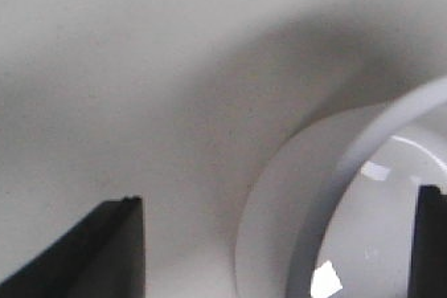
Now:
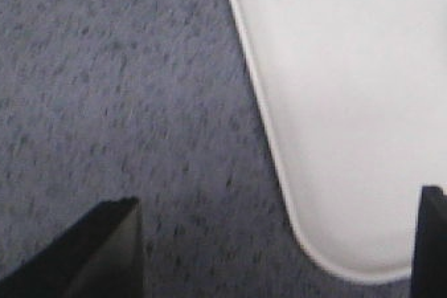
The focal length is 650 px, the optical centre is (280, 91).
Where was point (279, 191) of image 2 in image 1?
out of view
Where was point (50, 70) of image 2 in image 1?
out of view
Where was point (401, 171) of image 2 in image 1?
out of view
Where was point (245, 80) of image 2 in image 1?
out of view
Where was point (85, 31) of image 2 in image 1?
out of view
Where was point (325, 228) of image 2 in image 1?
out of view
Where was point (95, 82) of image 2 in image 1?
out of view
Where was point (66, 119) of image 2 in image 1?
out of view
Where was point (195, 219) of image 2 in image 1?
out of view
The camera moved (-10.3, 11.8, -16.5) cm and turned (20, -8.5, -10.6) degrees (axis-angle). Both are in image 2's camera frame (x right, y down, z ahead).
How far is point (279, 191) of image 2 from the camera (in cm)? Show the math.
In image 1: out of view, so can't triangulate
Depth: about 29.5 cm
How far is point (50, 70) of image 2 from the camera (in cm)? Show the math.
In image 1: out of view, so can't triangulate
Depth: about 30.2 cm
